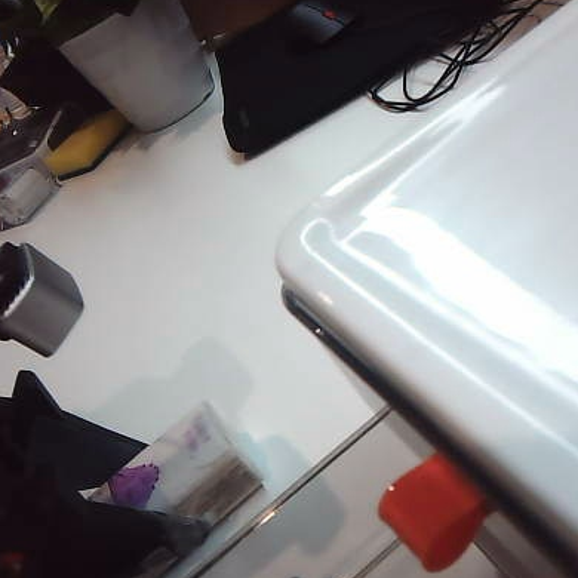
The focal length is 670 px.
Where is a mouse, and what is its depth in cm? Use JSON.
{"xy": [316, 21], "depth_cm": 71.4}
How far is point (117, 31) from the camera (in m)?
0.751
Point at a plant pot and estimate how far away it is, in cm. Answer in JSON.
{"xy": [145, 60], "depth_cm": 78.8}
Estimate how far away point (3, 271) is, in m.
0.246
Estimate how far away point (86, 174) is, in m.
0.864
